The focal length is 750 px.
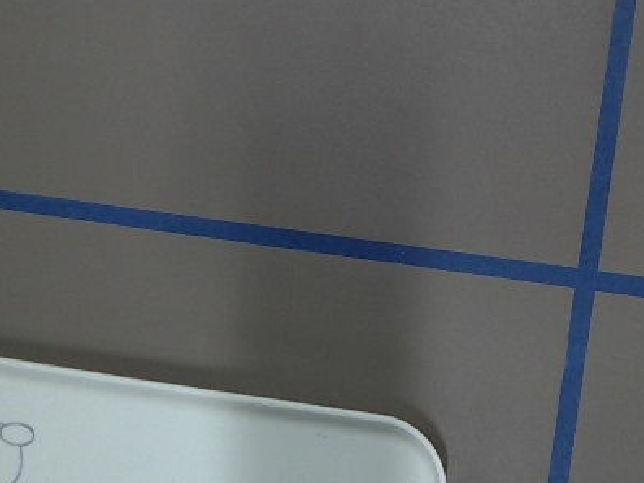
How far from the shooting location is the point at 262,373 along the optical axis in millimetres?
394

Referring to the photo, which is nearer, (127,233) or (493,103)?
(493,103)

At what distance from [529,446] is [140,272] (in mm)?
220

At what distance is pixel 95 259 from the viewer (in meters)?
0.410

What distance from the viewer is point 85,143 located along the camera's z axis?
41.0 centimetres

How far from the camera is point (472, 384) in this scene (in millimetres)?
375

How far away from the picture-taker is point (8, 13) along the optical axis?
0.418 metres

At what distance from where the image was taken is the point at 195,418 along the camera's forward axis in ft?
1.303

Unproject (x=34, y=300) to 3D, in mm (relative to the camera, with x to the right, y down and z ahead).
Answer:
(-152, 31, 416)

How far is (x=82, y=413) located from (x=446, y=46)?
0.269 m

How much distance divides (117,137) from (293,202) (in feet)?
0.328

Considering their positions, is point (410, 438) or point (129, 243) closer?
point (410, 438)

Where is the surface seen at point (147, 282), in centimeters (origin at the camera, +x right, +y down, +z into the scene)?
(-9.1, 2.1, 40.5)

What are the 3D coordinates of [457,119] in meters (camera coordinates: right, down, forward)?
(0.069, -0.062, 0.375)

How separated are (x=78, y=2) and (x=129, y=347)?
18.5cm

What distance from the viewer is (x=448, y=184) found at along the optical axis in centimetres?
37.6

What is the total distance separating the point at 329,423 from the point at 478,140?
0.163 metres

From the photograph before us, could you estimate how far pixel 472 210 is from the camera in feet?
1.228

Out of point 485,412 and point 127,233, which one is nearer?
point 485,412

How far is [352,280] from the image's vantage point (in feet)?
1.265

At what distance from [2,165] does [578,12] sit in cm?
31.1
